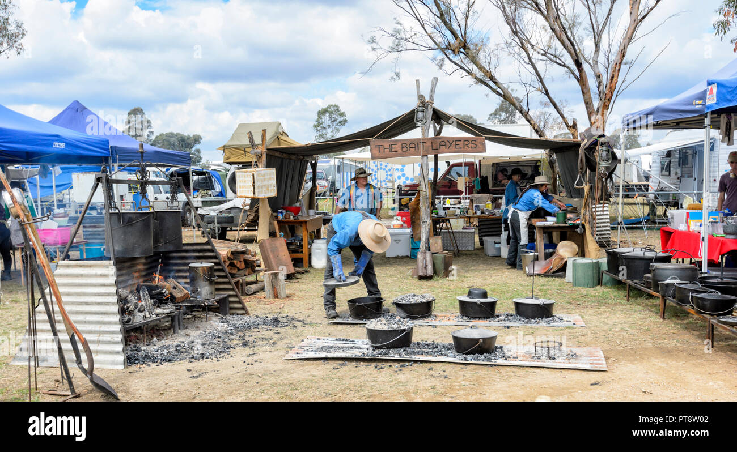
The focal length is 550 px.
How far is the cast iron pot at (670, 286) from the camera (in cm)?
626.2
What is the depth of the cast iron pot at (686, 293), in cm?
575.8
